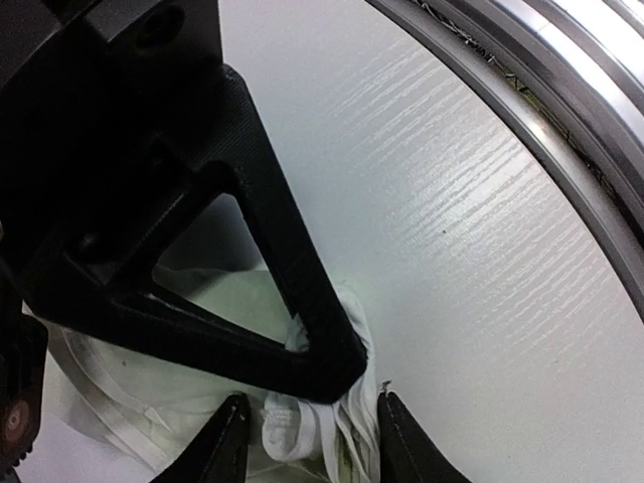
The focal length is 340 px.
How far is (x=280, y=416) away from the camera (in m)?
0.08

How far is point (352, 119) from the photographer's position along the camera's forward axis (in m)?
0.11

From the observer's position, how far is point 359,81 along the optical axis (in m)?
0.11

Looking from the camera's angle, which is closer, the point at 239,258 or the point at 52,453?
the point at 239,258

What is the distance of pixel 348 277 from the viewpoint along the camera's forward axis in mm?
105

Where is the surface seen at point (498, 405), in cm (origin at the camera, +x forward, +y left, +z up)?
(8.4, -5.6, -5.1)

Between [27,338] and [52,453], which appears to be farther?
[52,453]

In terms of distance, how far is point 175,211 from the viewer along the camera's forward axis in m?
0.07

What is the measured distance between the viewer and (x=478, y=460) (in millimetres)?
83

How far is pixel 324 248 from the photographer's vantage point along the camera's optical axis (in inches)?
4.25

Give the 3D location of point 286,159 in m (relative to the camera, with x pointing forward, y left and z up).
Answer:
(0.116, 0.009, 0.026)

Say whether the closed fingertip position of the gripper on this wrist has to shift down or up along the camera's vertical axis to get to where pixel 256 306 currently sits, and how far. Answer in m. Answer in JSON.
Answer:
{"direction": "up", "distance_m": 0.031}

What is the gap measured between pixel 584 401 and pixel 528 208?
0.07 m

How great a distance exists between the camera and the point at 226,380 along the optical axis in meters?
0.09

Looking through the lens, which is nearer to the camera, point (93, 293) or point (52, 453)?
point (93, 293)

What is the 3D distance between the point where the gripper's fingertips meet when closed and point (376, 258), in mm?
51

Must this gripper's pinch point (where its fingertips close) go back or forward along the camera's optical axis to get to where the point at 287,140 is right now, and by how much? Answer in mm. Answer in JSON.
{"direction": "forward", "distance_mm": 24}

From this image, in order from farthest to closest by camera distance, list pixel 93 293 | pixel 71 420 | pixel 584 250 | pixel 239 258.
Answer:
pixel 71 420, pixel 239 258, pixel 584 250, pixel 93 293

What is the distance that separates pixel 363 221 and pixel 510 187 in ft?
0.16

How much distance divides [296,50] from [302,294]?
0.322ft

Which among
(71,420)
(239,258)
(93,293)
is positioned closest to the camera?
(93,293)

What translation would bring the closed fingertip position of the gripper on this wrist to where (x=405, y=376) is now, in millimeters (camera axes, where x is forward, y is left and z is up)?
(2, -28, 10)

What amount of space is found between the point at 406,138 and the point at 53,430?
0.25 metres

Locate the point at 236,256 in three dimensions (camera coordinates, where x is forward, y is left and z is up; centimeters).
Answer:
(11.6, 2.6, -0.7)

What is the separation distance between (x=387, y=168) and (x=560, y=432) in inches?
4.08

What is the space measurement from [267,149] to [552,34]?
10.2 cm

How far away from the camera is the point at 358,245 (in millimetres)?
105
